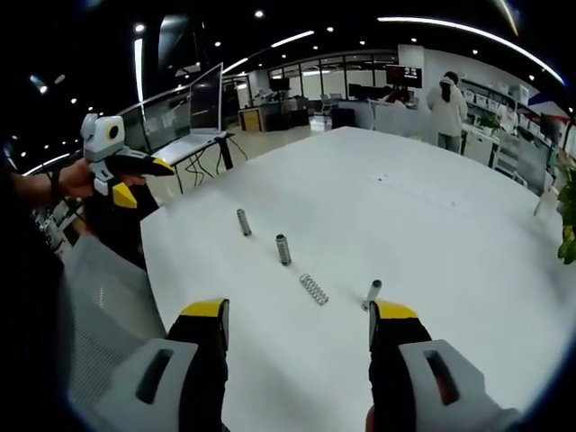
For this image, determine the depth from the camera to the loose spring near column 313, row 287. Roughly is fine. around 10 in
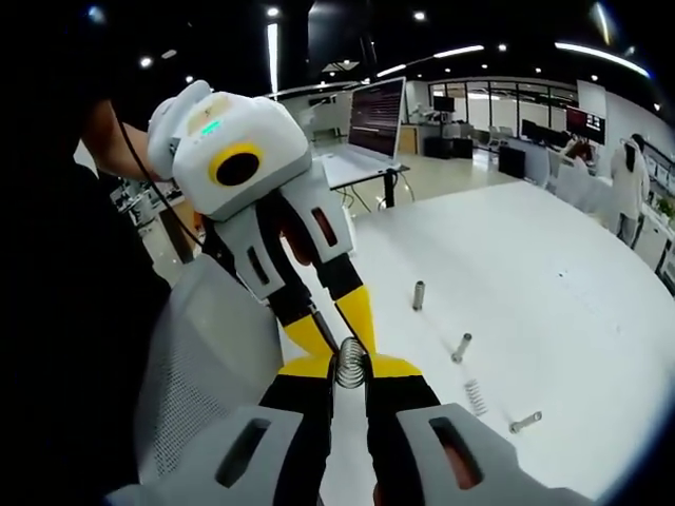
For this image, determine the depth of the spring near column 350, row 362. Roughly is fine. around 5 in
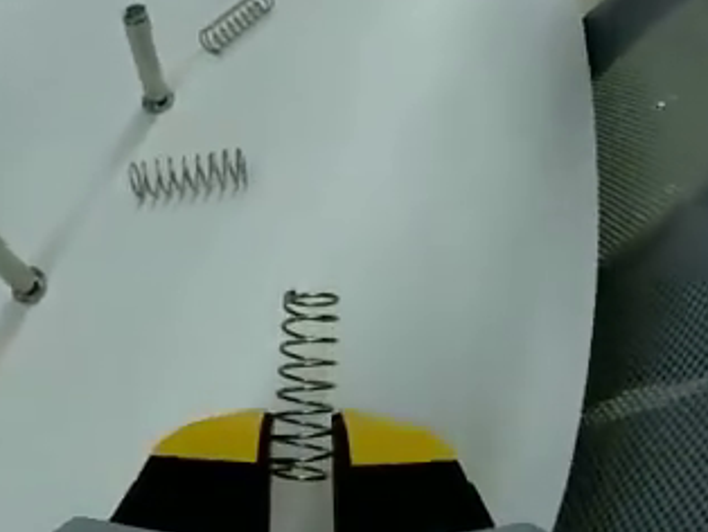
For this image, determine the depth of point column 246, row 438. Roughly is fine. around 4 in
